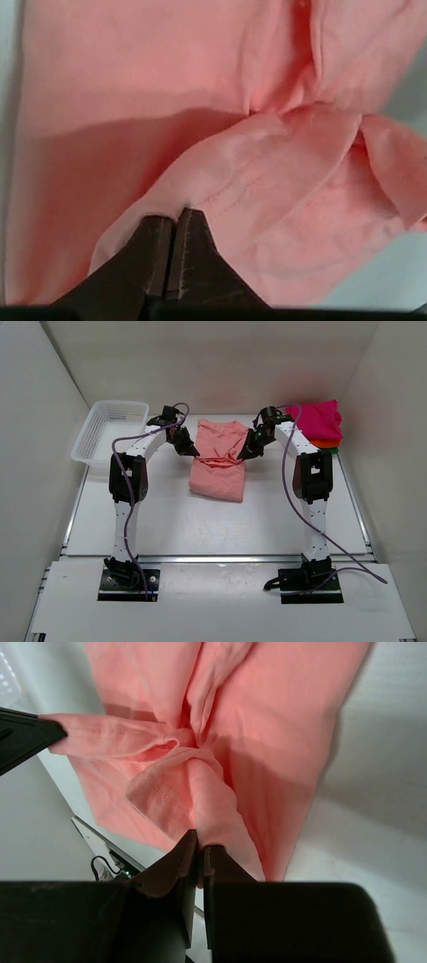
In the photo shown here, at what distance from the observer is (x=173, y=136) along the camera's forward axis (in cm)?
21.5

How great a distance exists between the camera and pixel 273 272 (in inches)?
9.86

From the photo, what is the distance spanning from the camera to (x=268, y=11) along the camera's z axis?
206 millimetres

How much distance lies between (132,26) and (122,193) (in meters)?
0.071

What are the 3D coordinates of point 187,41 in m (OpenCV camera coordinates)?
(-0.010, -0.044, 0.194)

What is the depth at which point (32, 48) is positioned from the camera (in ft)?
0.522

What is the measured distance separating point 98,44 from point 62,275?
102 mm

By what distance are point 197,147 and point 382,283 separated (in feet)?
1.438

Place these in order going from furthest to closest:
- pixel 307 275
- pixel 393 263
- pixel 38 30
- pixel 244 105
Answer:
pixel 393 263
pixel 307 275
pixel 244 105
pixel 38 30

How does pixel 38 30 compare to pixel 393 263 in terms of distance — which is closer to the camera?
pixel 38 30

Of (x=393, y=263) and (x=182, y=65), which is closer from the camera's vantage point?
(x=182, y=65)

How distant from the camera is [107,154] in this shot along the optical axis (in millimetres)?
199

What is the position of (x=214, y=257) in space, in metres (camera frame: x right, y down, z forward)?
(0.000, 0.019, 0.104)

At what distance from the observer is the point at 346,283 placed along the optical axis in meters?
0.487

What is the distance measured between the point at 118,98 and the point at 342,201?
123 mm

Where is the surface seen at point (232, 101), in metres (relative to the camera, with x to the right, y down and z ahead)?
(0.008, -0.026, 0.224)

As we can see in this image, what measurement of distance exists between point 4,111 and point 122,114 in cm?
4.2

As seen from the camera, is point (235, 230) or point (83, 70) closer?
point (83, 70)

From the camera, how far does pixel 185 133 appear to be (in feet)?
0.717

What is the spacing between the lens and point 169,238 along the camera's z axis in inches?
4.56

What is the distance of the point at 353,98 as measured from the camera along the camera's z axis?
0.896 feet

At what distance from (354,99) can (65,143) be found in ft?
0.522

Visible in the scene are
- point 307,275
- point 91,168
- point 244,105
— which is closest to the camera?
point 91,168
